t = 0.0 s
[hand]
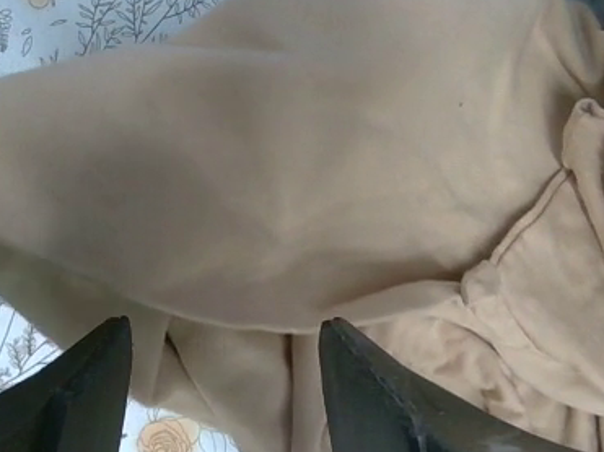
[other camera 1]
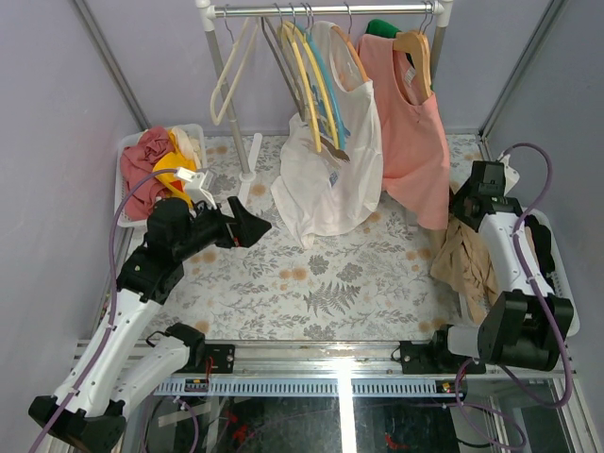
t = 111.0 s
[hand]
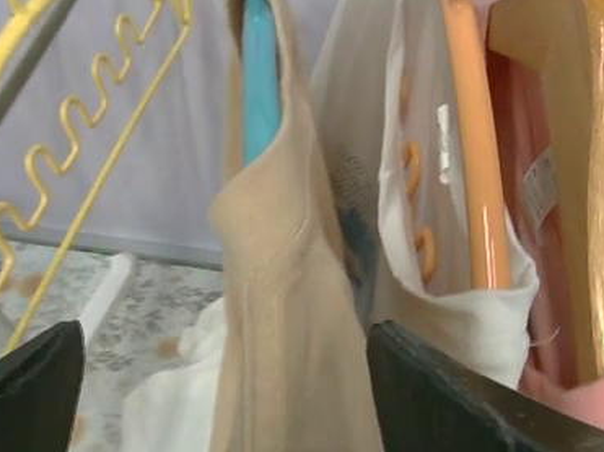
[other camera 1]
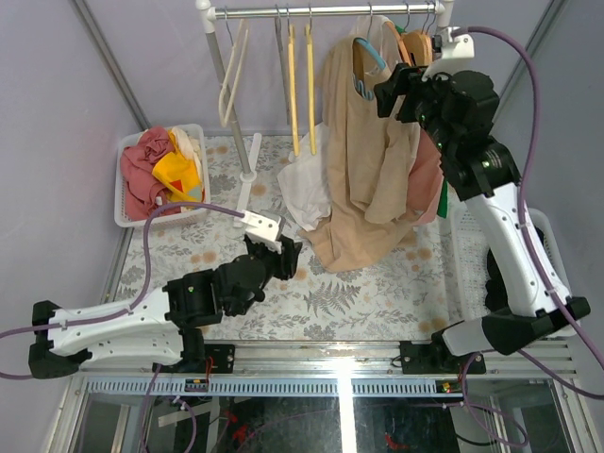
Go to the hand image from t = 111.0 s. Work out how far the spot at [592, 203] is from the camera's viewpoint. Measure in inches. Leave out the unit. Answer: 8.4
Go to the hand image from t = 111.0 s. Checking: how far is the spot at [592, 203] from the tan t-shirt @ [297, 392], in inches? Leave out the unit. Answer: 4.7
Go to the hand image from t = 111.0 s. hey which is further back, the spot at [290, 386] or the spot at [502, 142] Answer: spot at [502, 142]
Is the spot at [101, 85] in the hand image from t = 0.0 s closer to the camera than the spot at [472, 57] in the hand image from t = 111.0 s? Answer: yes
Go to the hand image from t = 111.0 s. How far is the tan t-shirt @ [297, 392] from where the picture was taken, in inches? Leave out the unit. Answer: 6.2
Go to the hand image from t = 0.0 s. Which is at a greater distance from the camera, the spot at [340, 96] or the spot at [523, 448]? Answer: spot at [340, 96]
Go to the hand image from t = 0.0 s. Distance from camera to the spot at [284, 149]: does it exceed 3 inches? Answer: yes
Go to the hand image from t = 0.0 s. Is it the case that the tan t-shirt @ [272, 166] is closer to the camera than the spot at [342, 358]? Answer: no
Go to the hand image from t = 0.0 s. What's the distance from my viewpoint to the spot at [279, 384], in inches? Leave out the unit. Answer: 6.9
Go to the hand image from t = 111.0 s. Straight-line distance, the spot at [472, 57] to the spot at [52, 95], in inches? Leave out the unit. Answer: 21.2
